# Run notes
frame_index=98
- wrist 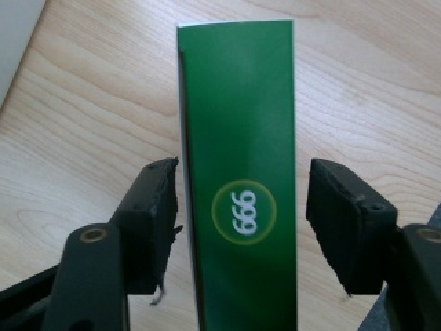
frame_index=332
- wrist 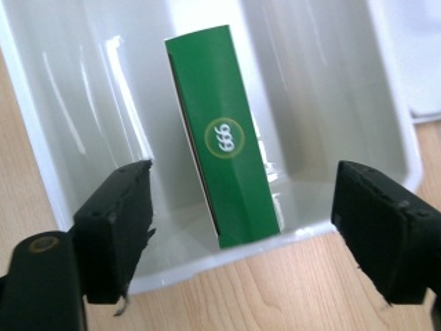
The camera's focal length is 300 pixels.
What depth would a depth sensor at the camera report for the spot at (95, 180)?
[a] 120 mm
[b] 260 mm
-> b
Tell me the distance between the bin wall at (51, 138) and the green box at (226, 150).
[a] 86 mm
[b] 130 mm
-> a
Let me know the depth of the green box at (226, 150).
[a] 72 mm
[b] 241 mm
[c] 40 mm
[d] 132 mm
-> d
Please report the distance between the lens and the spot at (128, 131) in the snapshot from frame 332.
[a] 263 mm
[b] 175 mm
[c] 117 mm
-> a
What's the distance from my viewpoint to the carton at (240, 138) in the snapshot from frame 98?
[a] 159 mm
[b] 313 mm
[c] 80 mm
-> c
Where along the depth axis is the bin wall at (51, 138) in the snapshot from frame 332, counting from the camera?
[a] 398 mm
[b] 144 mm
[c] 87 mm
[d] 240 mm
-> b
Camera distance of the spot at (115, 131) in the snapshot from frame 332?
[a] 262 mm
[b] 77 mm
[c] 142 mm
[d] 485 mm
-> a
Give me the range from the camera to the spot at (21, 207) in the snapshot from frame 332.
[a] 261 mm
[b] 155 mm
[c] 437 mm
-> a
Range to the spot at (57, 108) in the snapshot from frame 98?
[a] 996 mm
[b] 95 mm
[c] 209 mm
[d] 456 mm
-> c
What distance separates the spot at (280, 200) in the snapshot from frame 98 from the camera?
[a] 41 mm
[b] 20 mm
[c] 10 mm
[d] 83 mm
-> d
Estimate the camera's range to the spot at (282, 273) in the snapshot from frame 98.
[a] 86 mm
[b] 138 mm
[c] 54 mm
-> a
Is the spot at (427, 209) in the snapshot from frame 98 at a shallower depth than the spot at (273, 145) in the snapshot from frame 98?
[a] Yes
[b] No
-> b
